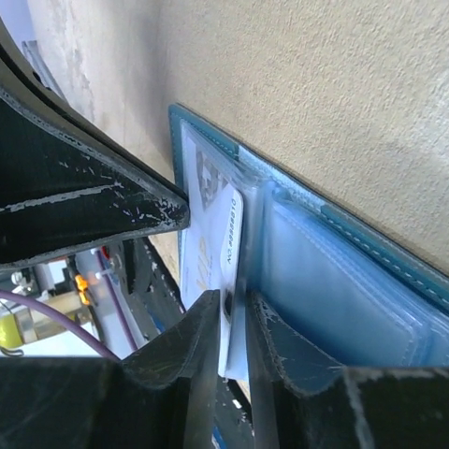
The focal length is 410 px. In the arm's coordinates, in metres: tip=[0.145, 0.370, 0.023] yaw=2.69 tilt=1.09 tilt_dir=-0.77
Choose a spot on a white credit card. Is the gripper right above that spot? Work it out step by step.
White credit card: at (212, 234)
Where the gripper would land: (256, 292)
Offset right in the image ≈ -0.020 m
Offset up in the image ≈ 0.017 m
Image right, in the arm's axes = (cos(yaw), sin(yaw)) = (cos(2.69), sin(2.69)) = (-0.900, 0.436)
Image up, in the arm's axes = (-sin(yaw), cos(yaw)) = (-0.436, -0.900)
Move = offset right × image right + offset up × image up = -0.020 × (-0.900, 0.436) + 0.017 × (-0.436, -0.900) = (0.011, -0.024) m
New position = tip + move = (0.145, 0.370) + (0.011, -0.024) = (0.156, 0.346) m
Distance to move = √(0.011² + (-0.024)²) = 0.026 m
Lined up (within 0.02 m)? 0.026 ≥ 0.02, so no
